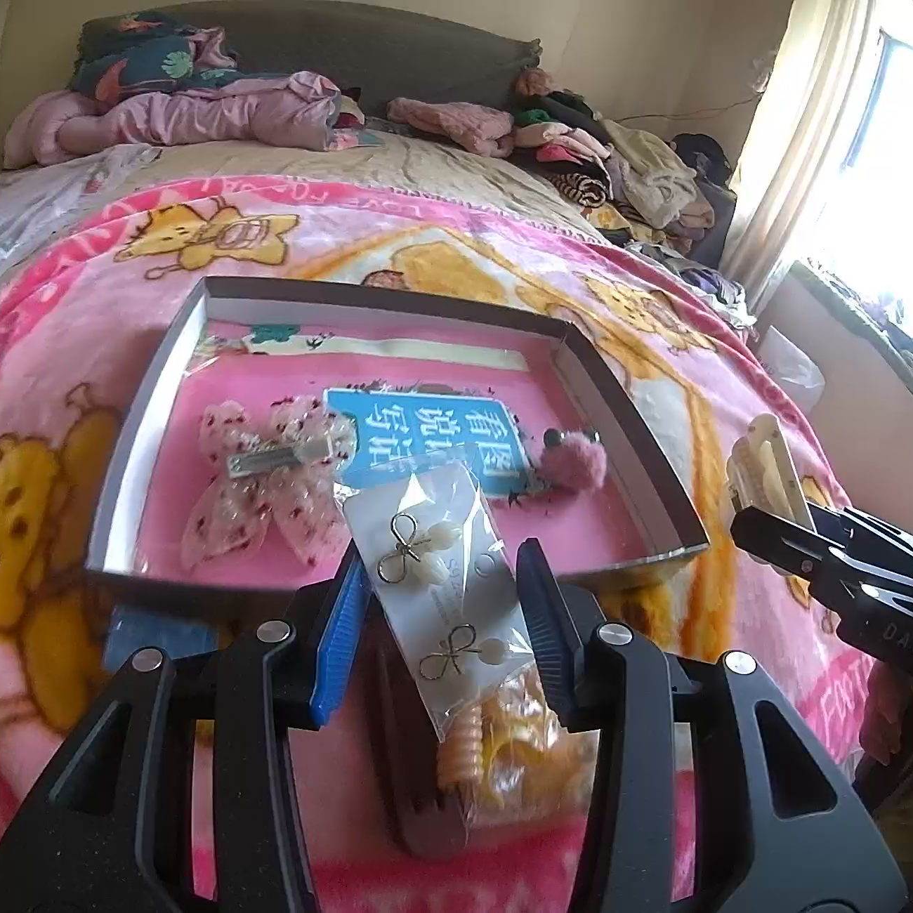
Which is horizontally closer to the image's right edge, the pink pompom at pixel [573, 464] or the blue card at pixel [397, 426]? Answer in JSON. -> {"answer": "the pink pompom"}
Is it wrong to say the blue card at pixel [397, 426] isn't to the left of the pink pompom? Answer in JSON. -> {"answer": "yes"}
